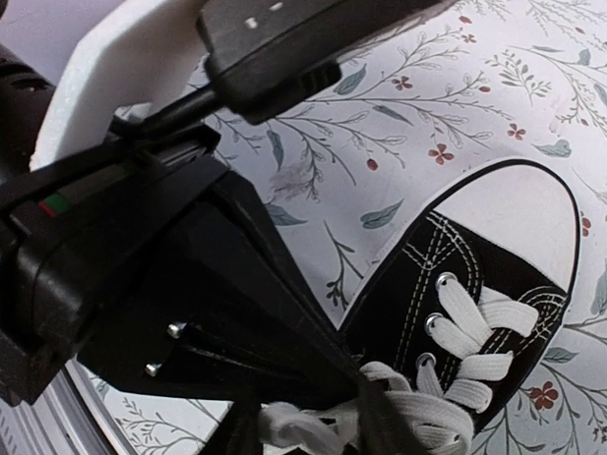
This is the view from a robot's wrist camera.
Estimate the true distance between the sneaker @ [481, 277] and the spot at [245, 193]. Reply in plain English.
Answer:
Measured in 3D, the distance from the sneaker @ [481, 277] to the spot at [245, 193] is 93 mm.
What's the depth to the sneaker @ [481, 277]? Reply in plain English.
Answer:
In camera coordinates, the sneaker @ [481, 277] has a depth of 117 mm.
How far back from the lens is the spot at [245, 193]? Reply in plain English.
Answer:
Relative to the camera, the spot at [245, 193] sits at a depth of 95 mm.
